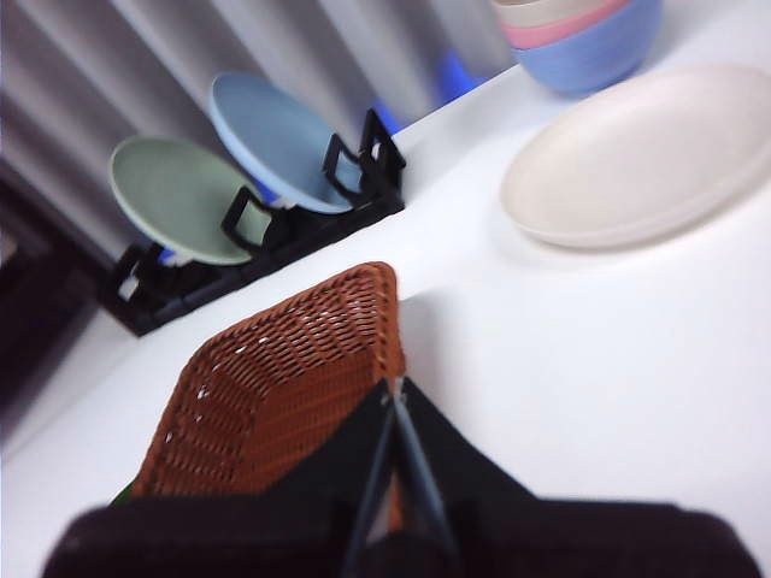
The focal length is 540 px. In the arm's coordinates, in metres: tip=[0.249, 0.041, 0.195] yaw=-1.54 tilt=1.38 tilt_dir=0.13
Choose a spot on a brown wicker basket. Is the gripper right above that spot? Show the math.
Brown wicker basket: at (260, 396)
Spot straight below the gripper: below the picture
Gap right in the picture ≈ -0.200 m
Gap up in the picture ≈ 0.231 m
Picture right, in the arm's axes = (cos(yaw), sin(yaw)) = (cos(-1.54), sin(-1.54)) = (0.031, -1.000)
Picture up, in the arm's axes = (-sin(yaw), cos(yaw)) = (1.000, 0.031)
Move = gap right × picture right + gap up × picture up = -0.200 × (0.031, -1.000) + 0.231 × (1.000, 0.031) = (0.225, 0.207) m
Goal = tip + move = (0.249, 0.041) + (0.225, 0.207) = (0.474, 0.248) m
Distance to move = √(0.225² + 0.207²) = 0.306 m
Lined up (within 0.02 m)? 0.306 ≥ 0.02, so no
